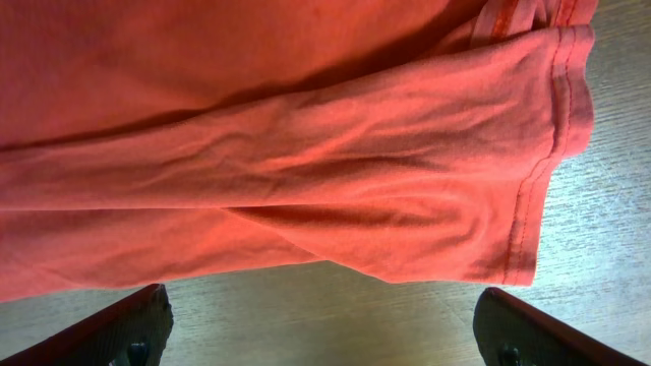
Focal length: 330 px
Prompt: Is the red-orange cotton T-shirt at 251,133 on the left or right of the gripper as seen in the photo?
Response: left

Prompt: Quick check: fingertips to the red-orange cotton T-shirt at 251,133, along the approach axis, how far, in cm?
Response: 11.2

